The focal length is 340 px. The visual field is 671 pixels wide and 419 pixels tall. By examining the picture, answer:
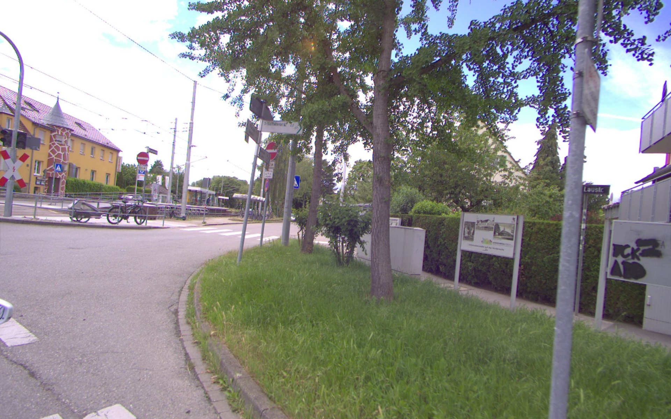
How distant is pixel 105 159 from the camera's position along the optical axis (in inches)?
2102

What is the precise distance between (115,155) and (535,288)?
210ft

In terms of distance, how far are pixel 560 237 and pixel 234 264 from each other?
7520mm

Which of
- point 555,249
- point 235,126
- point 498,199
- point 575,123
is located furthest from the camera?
point 498,199

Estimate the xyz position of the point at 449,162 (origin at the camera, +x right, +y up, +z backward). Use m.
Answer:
(6.68, 3.19, -20.43)

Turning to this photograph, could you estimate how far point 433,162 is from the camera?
885 inches

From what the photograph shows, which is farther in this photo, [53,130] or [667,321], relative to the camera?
[53,130]

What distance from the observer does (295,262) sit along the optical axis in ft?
26.8

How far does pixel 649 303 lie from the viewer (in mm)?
6587

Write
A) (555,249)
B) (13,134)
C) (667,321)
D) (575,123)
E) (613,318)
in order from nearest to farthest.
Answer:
(575,123) → (667,321) → (613,318) → (555,249) → (13,134)

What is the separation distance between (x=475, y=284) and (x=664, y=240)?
18.8ft

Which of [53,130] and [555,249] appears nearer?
[555,249]

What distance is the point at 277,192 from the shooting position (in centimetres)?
5227

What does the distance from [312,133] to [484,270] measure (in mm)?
6072

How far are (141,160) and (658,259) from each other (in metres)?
17.8

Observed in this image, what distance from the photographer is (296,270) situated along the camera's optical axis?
6.39m

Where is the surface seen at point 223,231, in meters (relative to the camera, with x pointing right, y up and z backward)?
(-6.69, -0.72, -20.26)

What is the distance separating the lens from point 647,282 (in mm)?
4783

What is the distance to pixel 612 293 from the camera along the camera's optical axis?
711 cm

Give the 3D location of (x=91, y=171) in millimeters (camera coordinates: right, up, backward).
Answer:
(-35688, 6603, -50085)

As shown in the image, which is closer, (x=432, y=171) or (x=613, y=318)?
(x=613, y=318)

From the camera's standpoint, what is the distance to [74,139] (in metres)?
45.8

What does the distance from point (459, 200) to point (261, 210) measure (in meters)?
27.3
